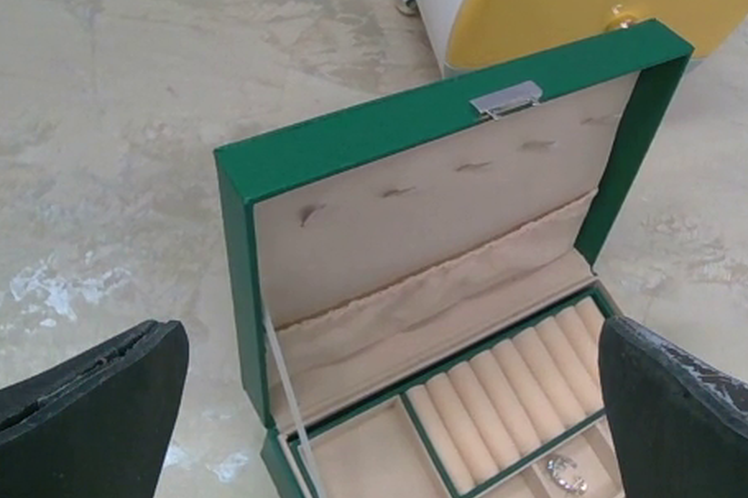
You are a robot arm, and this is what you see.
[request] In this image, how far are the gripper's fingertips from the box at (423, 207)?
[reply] 18.4 cm
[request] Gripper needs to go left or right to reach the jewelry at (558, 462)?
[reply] right
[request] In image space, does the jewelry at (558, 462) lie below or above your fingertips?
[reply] below
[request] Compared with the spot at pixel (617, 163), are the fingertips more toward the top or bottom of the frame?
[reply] bottom
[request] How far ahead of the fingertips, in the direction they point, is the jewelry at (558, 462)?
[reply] 8.5 cm
